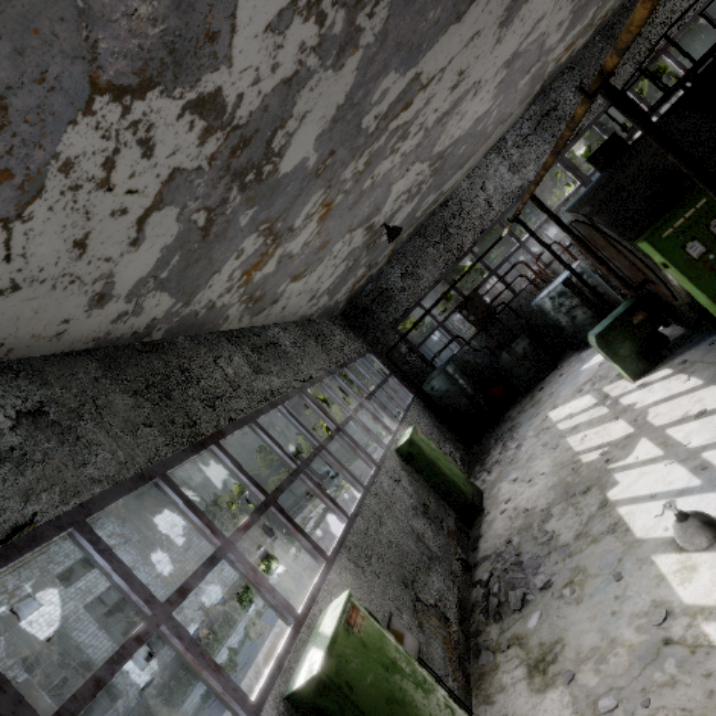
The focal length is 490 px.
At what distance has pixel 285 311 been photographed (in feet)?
41.1

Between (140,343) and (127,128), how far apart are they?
3768 mm

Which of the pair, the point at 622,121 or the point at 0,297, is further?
the point at 622,121

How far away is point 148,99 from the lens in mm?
4041

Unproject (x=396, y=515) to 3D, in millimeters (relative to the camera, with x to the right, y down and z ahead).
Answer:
(714, 3013, 9145)

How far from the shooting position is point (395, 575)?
294 inches

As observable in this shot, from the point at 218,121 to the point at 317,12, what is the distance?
4.62ft

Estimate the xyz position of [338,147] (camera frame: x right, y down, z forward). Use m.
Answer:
(-0.32, -3.19, 7.67)

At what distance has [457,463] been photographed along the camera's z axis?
600 inches

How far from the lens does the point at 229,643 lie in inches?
924

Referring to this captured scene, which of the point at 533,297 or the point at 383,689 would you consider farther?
the point at 533,297

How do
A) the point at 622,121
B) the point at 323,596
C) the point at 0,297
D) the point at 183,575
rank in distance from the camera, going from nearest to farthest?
the point at 0,297, the point at 323,596, the point at 183,575, the point at 622,121

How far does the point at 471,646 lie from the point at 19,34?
8.76 meters

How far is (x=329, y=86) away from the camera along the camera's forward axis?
6156mm

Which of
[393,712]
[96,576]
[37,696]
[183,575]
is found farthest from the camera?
[183,575]

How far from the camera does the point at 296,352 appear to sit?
12.0m

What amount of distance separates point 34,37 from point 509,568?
28.9 ft

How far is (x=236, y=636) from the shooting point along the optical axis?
23.5 meters

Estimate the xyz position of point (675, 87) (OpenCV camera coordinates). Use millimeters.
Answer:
(5861, -4986, 9864)

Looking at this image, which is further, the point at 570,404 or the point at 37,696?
the point at 570,404

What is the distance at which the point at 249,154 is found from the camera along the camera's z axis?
5830mm

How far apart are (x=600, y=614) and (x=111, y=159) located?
23.9 ft

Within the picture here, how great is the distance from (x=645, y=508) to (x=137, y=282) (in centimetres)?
756
